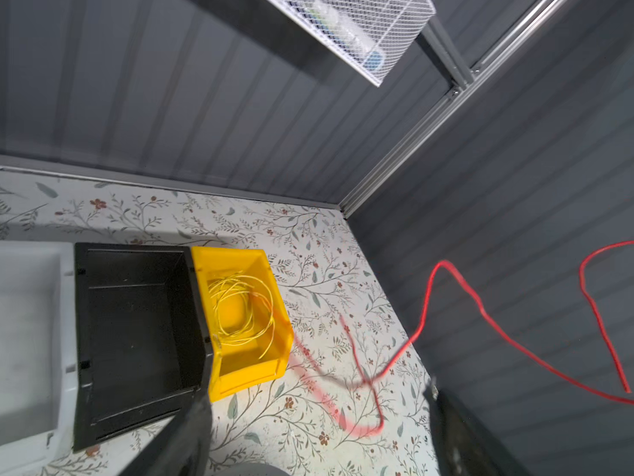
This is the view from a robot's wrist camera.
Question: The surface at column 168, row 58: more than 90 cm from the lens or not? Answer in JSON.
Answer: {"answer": false}

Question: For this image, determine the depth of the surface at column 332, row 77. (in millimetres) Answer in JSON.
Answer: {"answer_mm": 542}

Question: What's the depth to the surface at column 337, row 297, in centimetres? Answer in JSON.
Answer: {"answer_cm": 65.4}

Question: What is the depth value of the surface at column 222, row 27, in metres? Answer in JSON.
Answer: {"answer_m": 0.400}

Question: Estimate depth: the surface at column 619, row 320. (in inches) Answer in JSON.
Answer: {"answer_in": 21.0}

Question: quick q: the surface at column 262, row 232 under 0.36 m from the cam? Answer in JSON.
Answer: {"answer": false}

